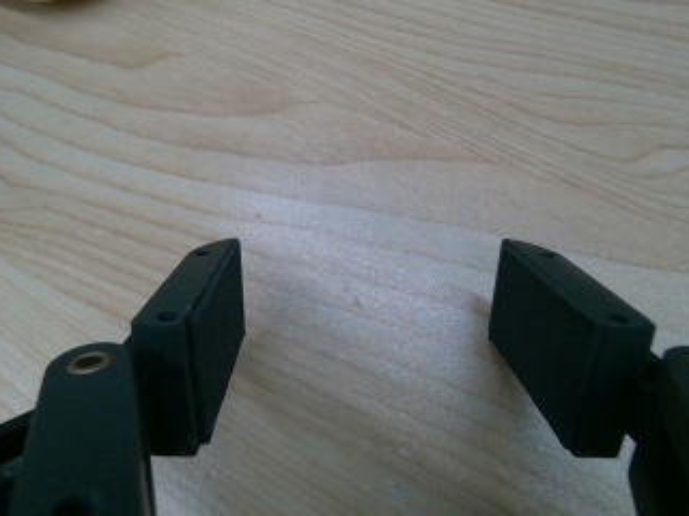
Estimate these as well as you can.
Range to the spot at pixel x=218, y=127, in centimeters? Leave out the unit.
14.1
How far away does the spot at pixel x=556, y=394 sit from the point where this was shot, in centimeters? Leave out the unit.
7.4
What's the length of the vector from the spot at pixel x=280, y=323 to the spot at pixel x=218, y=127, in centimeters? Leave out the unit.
6.6
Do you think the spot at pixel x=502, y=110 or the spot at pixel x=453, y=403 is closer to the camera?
spot at pixel x=453, y=403
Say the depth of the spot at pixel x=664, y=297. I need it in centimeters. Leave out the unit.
11.0
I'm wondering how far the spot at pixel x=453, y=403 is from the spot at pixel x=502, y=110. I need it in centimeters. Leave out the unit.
8.6
